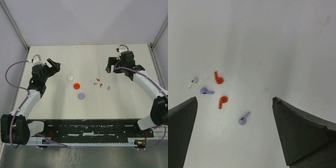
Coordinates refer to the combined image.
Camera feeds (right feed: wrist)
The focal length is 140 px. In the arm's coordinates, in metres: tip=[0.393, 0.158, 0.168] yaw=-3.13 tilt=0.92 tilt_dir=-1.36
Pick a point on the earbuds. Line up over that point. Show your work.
Earbuds: at (218, 78)
Spot straight below the gripper: (253, 92)
Gap right in the image ≈ -0.081 m
Gap up in the image ≈ 0.032 m
Image right, in the arm's axes = (cos(yaw), sin(yaw)) = (cos(-3.13), sin(-3.13)) = (-1.000, -0.012)
Image up, in the arm's axes = (-sin(yaw), cos(yaw)) = (0.012, -1.000)
Move = gap right × image right + gap up × image up = -0.081 × (-1.000, -0.012) + 0.032 × (0.012, -1.000) = (0.081, -0.031) m
Goal = tip + move = (0.393, 0.158) + (0.081, -0.031) = (0.474, 0.127) m
Distance to move = √(0.081² + (-0.031)²) = 0.087 m
Lined up already (within 0.02 m)? 0.087 ≥ 0.02, so no
